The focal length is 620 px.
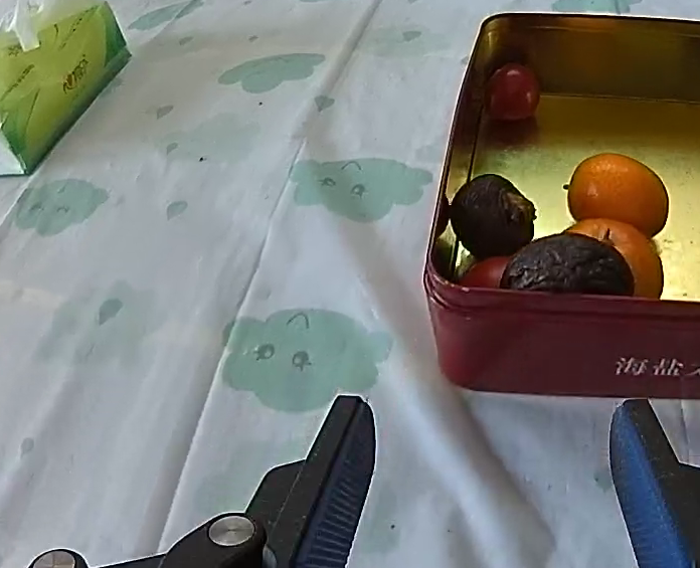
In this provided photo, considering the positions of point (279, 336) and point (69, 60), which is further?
point (69, 60)

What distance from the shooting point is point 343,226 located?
268mm

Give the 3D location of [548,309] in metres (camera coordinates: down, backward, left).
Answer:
(0.007, -0.164, -0.054)

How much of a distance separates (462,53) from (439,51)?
0.015 m

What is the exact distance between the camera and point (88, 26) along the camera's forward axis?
0.383 m

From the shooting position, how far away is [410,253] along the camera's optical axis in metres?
0.251

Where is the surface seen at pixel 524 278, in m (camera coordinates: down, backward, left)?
(-0.001, -0.167, -0.048)

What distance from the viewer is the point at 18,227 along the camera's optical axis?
325mm

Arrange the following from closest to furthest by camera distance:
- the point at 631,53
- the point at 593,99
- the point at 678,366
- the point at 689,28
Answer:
the point at 678,366
the point at 689,28
the point at 631,53
the point at 593,99

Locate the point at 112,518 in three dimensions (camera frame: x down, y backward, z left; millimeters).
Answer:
(82, -200, 89)

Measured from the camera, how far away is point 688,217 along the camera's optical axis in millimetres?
232

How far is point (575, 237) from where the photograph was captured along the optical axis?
0.544 feet

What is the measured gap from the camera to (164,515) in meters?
0.198

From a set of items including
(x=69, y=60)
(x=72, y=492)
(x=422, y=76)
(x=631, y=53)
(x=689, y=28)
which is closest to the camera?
(x=72, y=492)

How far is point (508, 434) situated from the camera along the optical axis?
0.192 m

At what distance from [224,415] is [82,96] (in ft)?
0.923

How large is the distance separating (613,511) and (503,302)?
0.073m

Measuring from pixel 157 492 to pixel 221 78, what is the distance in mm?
270

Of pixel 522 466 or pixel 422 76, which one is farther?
pixel 422 76

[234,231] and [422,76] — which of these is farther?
[422,76]

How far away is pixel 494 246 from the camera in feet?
0.719

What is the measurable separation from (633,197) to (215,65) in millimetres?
296

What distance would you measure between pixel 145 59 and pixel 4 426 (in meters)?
0.298
